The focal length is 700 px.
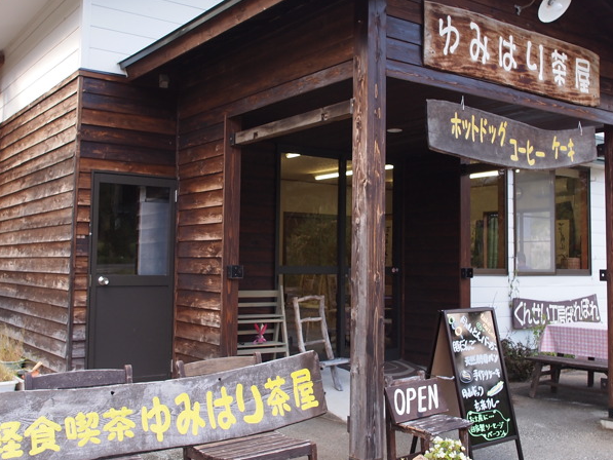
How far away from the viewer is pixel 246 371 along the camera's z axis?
3771mm

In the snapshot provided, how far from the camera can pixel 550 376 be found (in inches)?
296

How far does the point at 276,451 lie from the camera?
351cm

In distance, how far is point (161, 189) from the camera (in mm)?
6646

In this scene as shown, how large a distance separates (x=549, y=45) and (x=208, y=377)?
11.8 ft

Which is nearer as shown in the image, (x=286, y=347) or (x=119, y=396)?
(x=119, y=396)

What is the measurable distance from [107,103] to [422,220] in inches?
157

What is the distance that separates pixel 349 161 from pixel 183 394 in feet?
15.9

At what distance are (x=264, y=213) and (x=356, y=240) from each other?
365 centimetres

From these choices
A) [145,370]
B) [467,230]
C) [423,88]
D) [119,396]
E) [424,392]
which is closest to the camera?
[119,396]

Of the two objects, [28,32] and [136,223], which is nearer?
[136,223]

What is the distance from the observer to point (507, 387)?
4857mm

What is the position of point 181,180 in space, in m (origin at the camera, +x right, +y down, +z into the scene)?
(-1.17, -0.47, 6.58)

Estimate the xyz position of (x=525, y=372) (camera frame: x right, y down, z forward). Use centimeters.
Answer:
(256, 166, 807)

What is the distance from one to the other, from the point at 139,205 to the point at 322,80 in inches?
107

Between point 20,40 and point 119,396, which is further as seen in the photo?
point 20,40

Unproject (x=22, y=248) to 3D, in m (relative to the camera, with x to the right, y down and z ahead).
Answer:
(-3.06, 0.20, 7.67)

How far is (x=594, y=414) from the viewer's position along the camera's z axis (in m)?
6.14

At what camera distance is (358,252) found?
161 inches

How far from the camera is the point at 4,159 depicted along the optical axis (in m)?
8.66

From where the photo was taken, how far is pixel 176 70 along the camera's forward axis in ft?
20.9

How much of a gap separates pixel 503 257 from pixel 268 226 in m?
3.29

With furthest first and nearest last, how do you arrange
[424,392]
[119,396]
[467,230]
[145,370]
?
[467,230], [145,370], [424,392], [119,396]
